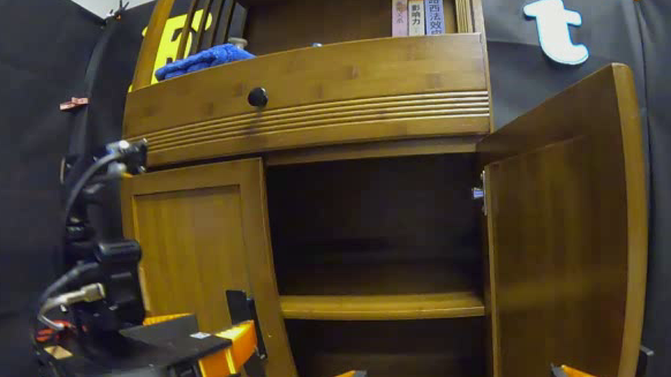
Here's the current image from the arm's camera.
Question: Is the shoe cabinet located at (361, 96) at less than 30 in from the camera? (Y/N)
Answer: Y.

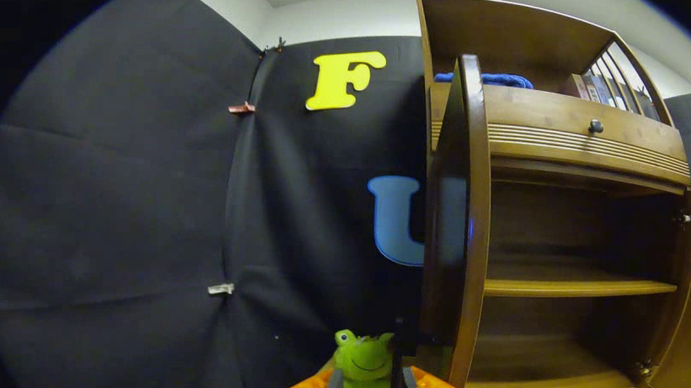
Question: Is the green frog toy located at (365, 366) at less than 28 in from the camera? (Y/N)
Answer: Y.

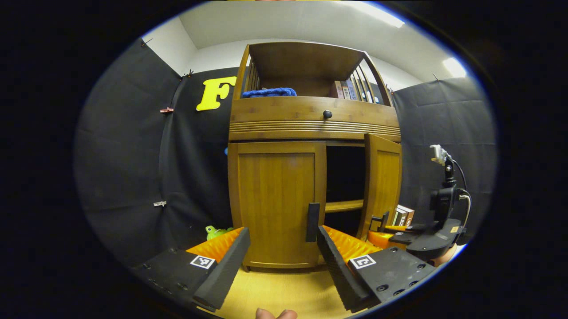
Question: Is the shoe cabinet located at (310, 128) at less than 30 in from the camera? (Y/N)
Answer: Y.

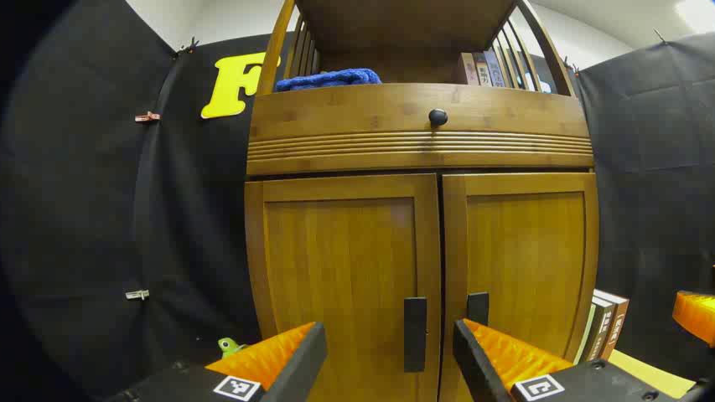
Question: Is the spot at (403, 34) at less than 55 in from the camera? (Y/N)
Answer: Y.

